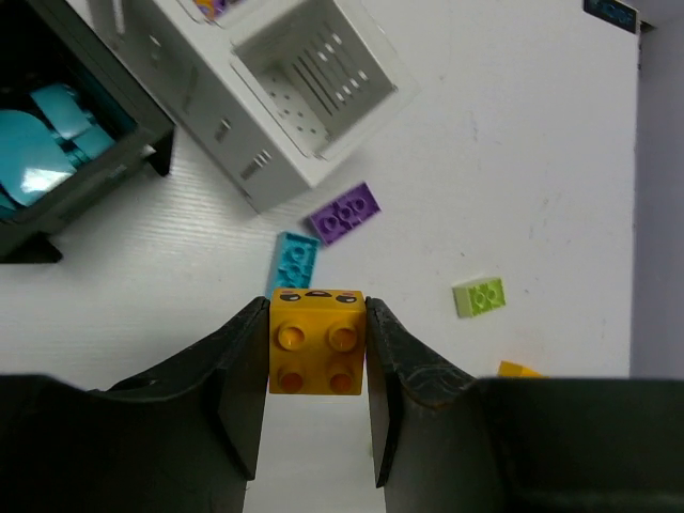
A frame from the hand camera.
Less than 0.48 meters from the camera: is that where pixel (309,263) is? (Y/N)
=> Y.
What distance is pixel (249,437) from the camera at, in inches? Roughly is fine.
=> 4 inches.
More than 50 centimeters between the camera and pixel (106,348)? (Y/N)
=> N.
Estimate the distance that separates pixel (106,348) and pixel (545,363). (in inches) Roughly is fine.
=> 18 inches.
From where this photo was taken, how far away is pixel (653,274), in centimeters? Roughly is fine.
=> 58 centimeters.
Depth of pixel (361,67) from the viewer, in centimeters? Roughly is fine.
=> 28 centimeters.
